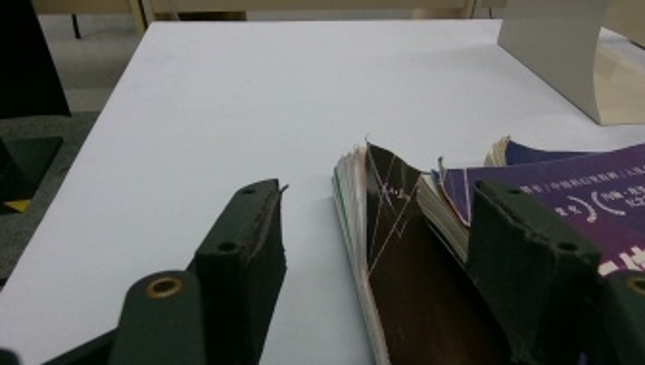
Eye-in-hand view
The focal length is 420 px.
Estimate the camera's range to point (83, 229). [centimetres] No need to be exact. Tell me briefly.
Estimated at 18 cm.

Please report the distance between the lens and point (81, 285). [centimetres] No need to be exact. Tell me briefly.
It's roughly 15 cm from the lens.

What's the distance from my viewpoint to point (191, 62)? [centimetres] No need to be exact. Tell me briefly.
I'd say 31 cm.

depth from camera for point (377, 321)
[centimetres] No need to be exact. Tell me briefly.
Maybe 13 cm.

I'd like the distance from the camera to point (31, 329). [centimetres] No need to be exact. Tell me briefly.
Maybe 14 cm.

